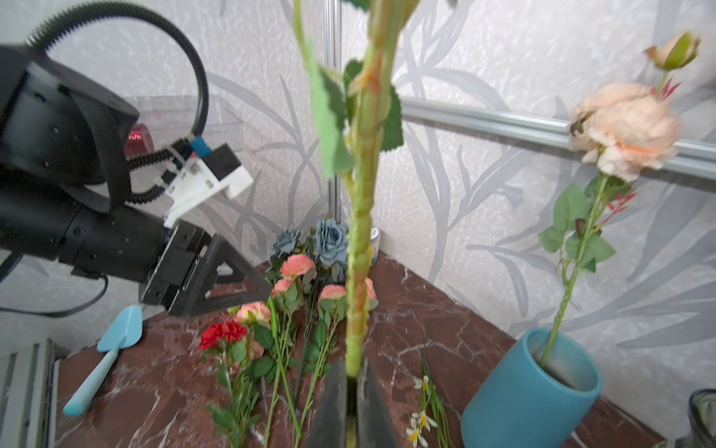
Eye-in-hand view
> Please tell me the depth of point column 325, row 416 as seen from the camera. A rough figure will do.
67 millimeters.
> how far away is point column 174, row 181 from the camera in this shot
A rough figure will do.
239 millimeters.
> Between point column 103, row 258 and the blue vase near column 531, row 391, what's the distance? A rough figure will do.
414 millimeters.
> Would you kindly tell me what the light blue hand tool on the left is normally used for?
It is a trowel, normally used for digging and moving soil when gardening.
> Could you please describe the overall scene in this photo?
Several flowers in red, pink, blue and white lie on a dark reddish-brown marbled surface, with a light blue trowel on the left and a blue vase holding a pale peach flower on the right. A black robot arm reaches in from the left, and a green stem is held upright by the gripper in the foreground. The walls behind have a pale covering with a grey leaf pattern.
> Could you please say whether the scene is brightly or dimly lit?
The scene is brightly and fairly evenly lit.
